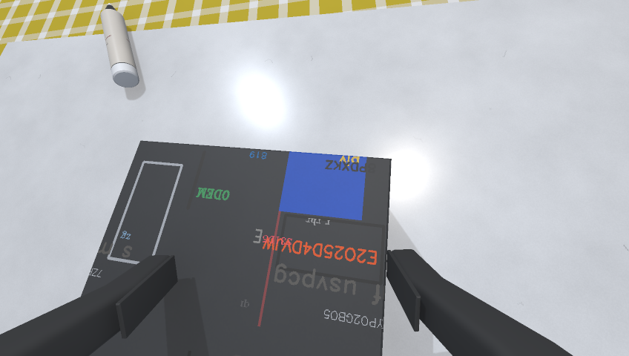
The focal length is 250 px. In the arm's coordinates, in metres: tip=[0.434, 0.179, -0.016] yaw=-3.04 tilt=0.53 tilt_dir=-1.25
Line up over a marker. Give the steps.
Marker: at (119, 48)
Spot straight below the gripper: (282, 265)
Gap right in the image ≈ -0.159 m
Gap up in the image ≈ 0.179 m
Image right, in the arm's axes = (cos(yaw), sin(yaw)) = (cos(-3.04), sin(-3.04)) = (-0.995, -0.101)
Image up, in the arm's axes = (-sin(yaw), cos(yaw)) = (0.101, -0.995)
Move = gap right × image right + gap up × image up = -0.159 × (-0.995, -0.101) + 0.179 × (0.101, -0.995) = (0.176, -0.162) m
Goal = tip + move = (0.434, 0.179) + (0.176, -0.162) = (0.610, 0.017) m
Length of the move = √(0.176² + (-0.162)²) = 0.239 m
Already lined up (within 0.02 m)? 0.239 ≥ 0.02, so no
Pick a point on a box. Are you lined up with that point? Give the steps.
Box: at (253, 251)
Spot straight below the gripper: (282, 265)
Gap right in the image ≈ -0.012 m
Gap up in the image ≈ 0.006 m
Image right, in the arm's axes = (cos(yaw), sin(yaw)) = (cos(-3.04), sin(-3.04)) = (-0.995, -0.101)
Image up, in the arm's axes = (-sin(yaw), cos(yaw)) = (0.101, -0.995)
Move = gap right × image right + gap up × image up = -0.012 × (-0.995, -0.101) + 0.006 × (0.101, -0.995) = (0.013, -0.005) m
Goal = tip + move = (0.434, 0.179) + (0.013, -0.005) = (0.447, 0.174) m
Length of the move = √(0.013² + (-0.005)²) = 0.014 m
Lined up (within 0.02 m)? 0.014 < 0.02, so yes
